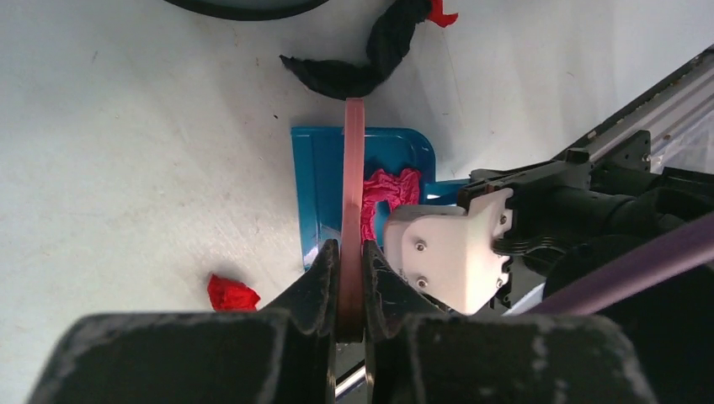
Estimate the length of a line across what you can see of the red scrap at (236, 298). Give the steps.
Actual size ≈ 3.7 cm
Edge pixels: (207, 290), (255, 304)
Size in pixels = √((255 - 207)² + (304 - 290)²) = 50 px
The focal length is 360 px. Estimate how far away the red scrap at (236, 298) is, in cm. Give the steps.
Depth = focal length × actual size / size in pixels = 360 × 3.7 / 50 = 26.6 cm
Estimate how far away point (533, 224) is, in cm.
20.4
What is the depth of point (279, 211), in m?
0.28
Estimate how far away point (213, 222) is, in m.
0.26
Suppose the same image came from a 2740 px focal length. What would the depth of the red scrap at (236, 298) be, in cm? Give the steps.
Depth = focal length × actual size / size in pixels = 2740 × 3.7 / 50 = 202.8 cm
